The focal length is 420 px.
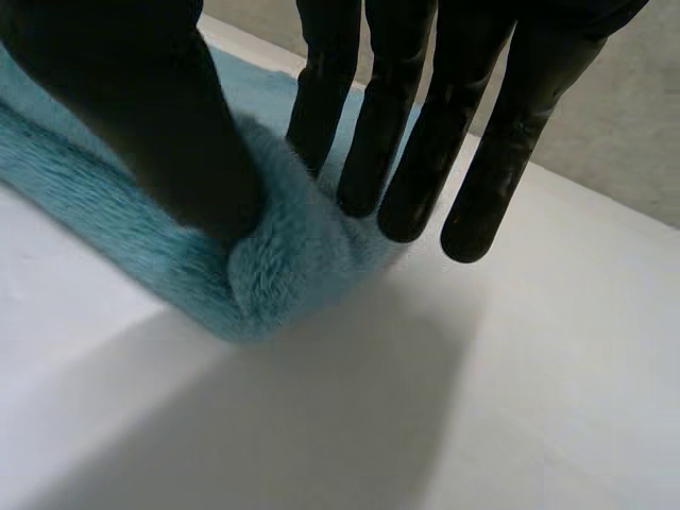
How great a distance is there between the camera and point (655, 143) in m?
0.53

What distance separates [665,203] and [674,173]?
0.04m

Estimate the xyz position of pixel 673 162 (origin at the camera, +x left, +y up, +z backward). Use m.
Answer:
(-0.425, 0.113, -0.523)

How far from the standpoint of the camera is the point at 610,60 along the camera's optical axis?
1.715ft

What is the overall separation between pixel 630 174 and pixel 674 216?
76 millimetres

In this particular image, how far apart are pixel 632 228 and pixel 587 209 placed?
0.06 m

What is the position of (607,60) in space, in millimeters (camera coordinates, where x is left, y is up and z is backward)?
(-342, 242, -524)

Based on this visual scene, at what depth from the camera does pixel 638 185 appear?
1.801ft

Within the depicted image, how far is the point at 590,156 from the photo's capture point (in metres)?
0.57

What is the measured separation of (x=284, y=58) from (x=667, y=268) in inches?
24.06

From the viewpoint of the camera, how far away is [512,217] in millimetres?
452

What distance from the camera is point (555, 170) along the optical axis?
0.59 meters

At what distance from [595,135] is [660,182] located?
0.10 metres

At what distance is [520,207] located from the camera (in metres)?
0.48

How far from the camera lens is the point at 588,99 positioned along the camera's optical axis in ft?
1.79

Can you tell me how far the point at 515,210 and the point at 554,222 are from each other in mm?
47

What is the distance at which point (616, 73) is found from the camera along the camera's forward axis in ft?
1.72

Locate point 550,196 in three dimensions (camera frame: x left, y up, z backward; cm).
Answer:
(-27.2, 7.0, -52.7)
